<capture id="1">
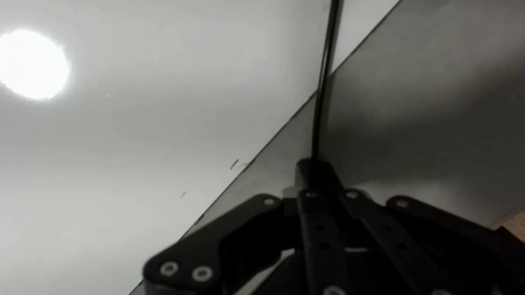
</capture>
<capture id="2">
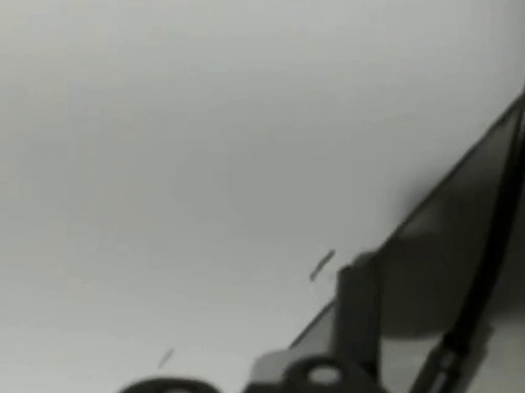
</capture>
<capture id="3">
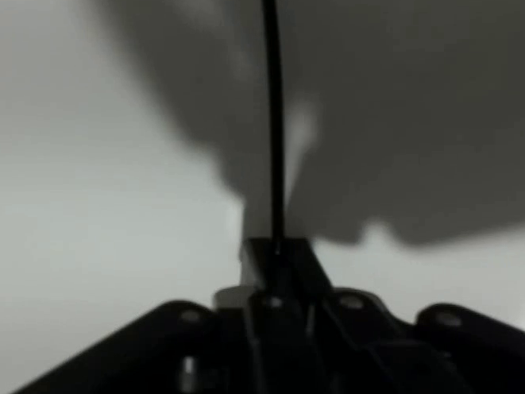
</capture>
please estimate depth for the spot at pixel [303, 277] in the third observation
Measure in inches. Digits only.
5.9

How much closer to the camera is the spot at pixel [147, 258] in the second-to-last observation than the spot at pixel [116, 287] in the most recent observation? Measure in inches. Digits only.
1.1

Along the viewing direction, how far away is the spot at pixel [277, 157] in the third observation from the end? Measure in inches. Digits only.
7.0

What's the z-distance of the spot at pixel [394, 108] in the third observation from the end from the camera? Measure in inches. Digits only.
6.5

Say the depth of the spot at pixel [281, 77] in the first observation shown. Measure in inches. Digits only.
6.1

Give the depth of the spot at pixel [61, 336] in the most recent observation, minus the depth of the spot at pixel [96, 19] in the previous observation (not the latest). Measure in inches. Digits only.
2.7

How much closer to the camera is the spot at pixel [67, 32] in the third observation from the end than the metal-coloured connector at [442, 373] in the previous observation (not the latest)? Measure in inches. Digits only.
1.5

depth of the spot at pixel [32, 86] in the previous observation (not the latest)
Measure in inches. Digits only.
6.6

